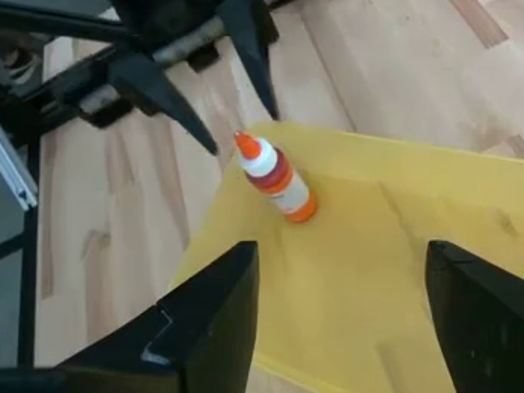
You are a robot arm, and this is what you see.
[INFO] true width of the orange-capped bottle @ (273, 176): 31 millimetres
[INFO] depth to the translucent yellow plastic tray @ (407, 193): 415 millimetres
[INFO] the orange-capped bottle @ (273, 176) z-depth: 369 millimetres
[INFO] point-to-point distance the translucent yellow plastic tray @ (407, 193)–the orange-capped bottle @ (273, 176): 120 millimetres
